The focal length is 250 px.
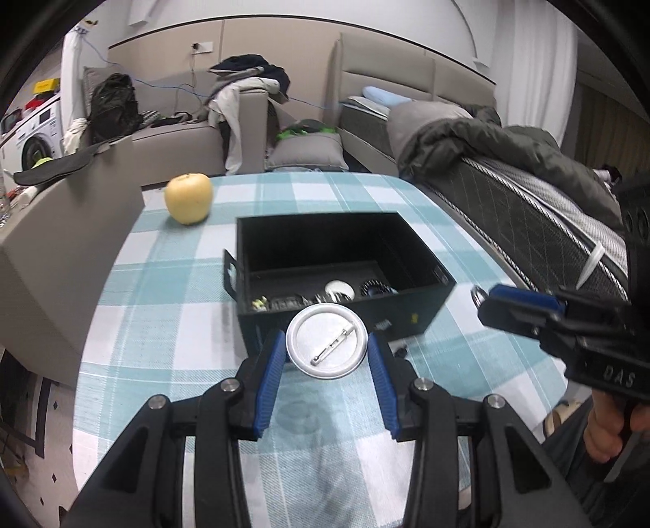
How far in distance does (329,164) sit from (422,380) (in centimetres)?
145.5

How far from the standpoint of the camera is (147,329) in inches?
7.70

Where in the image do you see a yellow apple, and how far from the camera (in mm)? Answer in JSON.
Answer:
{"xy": [189, 198], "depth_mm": 289}

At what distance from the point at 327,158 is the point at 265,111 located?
1.504 feet

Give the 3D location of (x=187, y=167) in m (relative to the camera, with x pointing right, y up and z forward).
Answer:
(-0.739, 0.587, 1.105)

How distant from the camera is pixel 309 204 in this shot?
404 mm

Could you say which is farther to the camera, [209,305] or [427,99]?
[427,99]

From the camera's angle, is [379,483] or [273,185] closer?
[379,483]

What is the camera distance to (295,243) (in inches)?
10.19

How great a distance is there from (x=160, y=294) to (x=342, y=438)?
9.00 inches

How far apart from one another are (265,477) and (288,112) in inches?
80.95

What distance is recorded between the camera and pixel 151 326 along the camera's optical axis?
19.9cm

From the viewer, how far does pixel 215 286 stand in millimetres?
250

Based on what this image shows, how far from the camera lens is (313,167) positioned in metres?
1.362

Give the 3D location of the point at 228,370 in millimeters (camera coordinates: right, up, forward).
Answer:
(-79, -77, 185)

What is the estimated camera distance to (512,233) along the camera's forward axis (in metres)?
0.547

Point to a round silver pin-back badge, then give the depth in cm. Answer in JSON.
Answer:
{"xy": [327, 341], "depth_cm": 12.2}

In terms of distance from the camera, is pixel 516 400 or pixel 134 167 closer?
pixel 516 400

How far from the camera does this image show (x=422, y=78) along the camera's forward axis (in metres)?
1.498

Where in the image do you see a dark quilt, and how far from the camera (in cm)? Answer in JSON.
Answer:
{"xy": [508, 150], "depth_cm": 49.8}
